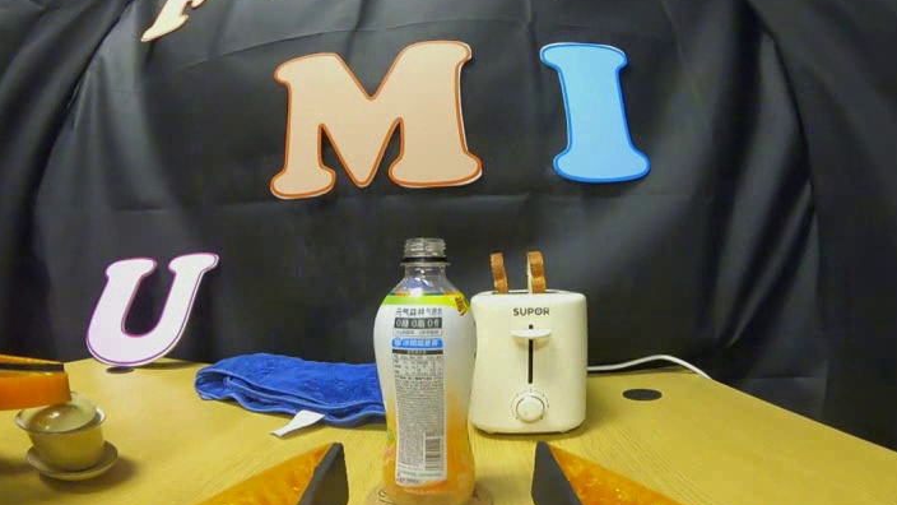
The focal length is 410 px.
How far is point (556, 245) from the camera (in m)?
0.653
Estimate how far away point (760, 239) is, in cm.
56.1
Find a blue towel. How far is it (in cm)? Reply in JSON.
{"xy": [274, 383], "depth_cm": 51.0}
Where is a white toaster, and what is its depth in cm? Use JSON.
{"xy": [529, 392], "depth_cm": 39.3}
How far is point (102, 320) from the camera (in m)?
0.634
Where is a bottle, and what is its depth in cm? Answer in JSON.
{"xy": [422, 325], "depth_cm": 22.3}
